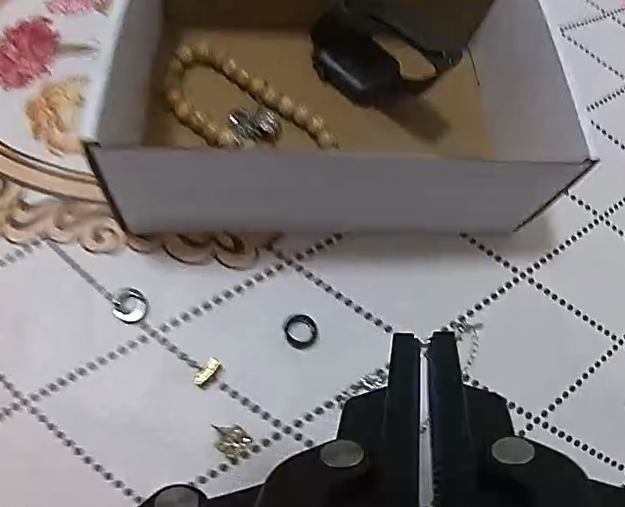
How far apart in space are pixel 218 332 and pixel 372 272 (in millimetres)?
69

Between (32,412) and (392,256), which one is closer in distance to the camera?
(32,412)

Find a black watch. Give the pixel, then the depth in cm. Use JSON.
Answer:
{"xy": [379, 50], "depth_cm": 25.0}

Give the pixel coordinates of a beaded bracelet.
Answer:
(206, 93)

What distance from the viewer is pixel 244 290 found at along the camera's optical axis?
213 mm

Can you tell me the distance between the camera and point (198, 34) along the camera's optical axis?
0.818 feet

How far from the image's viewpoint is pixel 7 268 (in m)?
0.201

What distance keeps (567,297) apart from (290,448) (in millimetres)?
145

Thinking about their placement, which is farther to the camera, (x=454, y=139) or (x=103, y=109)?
(x=454, y=139)

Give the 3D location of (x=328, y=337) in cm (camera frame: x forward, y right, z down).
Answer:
(21.2, 0.6, 3.4)

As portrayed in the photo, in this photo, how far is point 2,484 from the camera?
171 millimetres

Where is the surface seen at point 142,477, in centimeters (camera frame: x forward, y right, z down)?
(18.3, -6.8, 8.5)

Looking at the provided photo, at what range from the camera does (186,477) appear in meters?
0.185

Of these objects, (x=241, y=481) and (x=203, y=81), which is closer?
(x=241, y=481)

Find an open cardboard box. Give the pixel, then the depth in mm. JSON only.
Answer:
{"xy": [327, 188], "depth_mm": 184}

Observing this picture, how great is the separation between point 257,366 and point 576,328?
146 mm

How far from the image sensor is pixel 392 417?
0.302 ft

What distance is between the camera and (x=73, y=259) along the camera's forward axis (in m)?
0.207

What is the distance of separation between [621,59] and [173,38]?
284 mm

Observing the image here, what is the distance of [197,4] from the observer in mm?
238
